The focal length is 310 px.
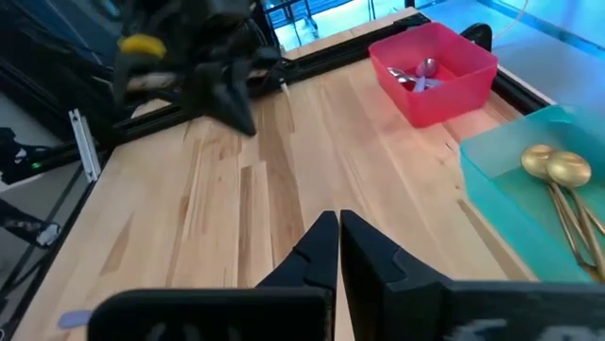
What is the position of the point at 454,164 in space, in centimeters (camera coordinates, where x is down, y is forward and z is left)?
(-0.9, 38.4, -18.2)

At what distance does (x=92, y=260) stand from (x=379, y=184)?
17.10 inches

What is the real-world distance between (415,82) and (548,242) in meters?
0.338

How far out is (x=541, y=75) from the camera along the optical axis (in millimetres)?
1765

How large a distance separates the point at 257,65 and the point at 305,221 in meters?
0.197

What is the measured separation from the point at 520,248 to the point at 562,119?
0.148 meters

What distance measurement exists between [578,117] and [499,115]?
0.381 ft

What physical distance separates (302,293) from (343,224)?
0.057 m

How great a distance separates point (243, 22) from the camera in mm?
302

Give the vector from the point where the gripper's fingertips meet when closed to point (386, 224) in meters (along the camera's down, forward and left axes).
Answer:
(0.043, 0.243, -0.078)

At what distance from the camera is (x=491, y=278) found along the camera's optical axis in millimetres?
280

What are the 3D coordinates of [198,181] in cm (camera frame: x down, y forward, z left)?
(1.7, 51.3, 18.5)

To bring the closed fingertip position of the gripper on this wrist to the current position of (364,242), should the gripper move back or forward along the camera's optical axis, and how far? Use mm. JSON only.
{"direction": "back", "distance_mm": 31}

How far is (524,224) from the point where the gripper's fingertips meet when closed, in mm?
219

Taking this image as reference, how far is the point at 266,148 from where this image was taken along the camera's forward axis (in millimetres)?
524

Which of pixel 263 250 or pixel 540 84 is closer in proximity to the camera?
pixel 263 250

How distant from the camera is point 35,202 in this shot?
625 millimetres

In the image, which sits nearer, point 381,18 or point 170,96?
point 170,96

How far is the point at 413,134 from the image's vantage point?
1.453 feet

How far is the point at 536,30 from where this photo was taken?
2100 millimetres

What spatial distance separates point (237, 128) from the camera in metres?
0.312

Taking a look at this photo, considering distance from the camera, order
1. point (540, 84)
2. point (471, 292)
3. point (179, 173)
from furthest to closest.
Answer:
point (540, 84)
point (179, 173)
point (471, 292)

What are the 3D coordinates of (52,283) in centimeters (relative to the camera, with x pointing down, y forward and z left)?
(16.3, 44.2, 37.4)

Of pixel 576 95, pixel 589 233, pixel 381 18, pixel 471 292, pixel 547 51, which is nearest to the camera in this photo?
pixel 471 292

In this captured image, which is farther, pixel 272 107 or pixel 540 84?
pixel 540 84

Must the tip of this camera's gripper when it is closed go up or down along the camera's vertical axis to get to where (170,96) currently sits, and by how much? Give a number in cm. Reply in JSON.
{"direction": "up", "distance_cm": 9.2}

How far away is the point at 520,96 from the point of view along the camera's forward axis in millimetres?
407
